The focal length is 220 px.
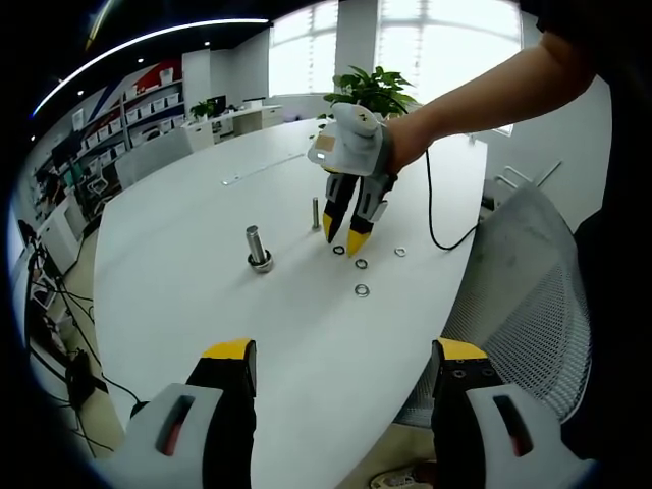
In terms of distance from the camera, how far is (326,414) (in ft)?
0.531

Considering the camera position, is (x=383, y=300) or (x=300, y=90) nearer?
(x=383, y=300)

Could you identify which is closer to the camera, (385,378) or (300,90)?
(385,378)

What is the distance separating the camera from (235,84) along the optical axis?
125.34 inches

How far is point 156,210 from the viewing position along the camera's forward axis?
0.424 meters

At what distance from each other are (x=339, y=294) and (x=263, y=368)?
0.428 feet

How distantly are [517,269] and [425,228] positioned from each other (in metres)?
0.191

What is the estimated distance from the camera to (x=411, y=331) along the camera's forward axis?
0.762 ft

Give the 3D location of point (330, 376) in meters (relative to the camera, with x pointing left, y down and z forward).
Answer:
(0.007, 0.128, 0.192)

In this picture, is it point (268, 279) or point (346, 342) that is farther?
point (268, 279)

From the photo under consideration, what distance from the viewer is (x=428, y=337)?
225 millimetres

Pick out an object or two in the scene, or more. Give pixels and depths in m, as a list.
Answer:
- small bolt (315, 212): 0.341 m

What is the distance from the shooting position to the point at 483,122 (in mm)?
208

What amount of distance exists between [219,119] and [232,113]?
30.7 centimetres

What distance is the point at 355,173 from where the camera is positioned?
0.711ft

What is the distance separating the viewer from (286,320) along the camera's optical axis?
0.784 feet

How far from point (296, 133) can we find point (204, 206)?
708 millimetres

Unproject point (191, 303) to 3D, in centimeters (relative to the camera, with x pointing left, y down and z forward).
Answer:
(20.2, 7.4, 24.2)
